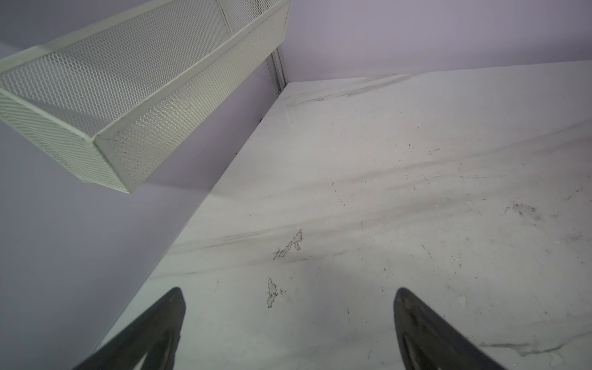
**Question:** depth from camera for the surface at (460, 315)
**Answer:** 176 millimetres

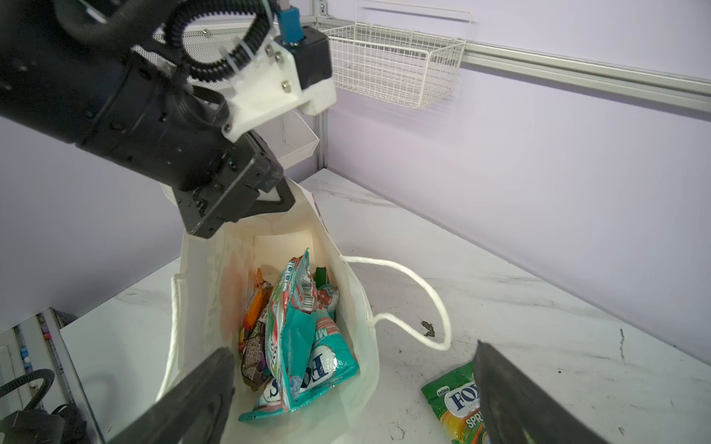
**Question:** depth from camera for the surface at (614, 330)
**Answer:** 497 millimetres

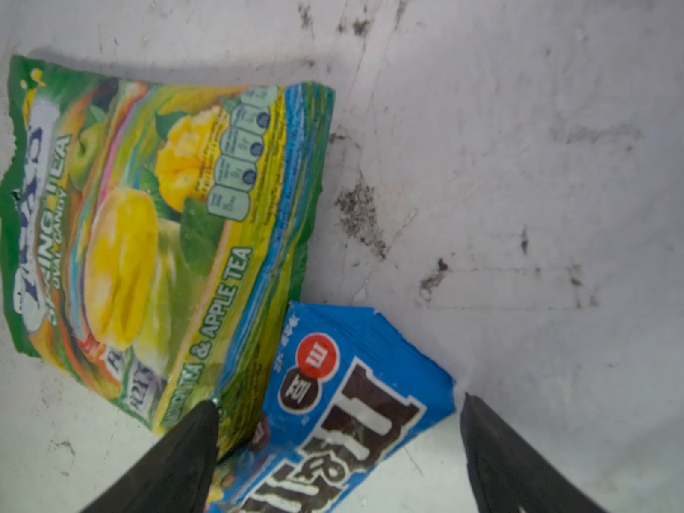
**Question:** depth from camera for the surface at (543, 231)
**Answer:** 92 millimetres

